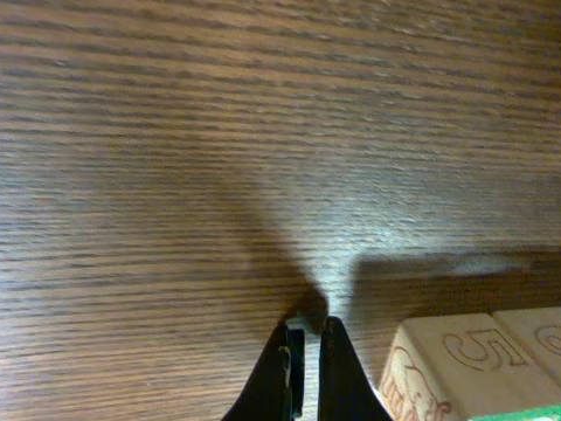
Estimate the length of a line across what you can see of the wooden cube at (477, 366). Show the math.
Physical size ≈ 3.9 cm
Edge pixels: (383, 373), (534, 362)
Size in pixels = √((534 − 383)² + (373 − 362)²) = 151 px
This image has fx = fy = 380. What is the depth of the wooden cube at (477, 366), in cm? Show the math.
Distance = focal length × physical size ÷ size in pixels = 380 × 3.9 ÷ 151 = 9.8 cm
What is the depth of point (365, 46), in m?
0.073
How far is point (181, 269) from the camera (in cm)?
8.5
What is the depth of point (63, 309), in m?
0.082
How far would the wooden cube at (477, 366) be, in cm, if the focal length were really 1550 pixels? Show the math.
Distance = focal length × physical size ÷ size in pixels = 1550 × 3.9 ÷ 151 = 40.0 cm
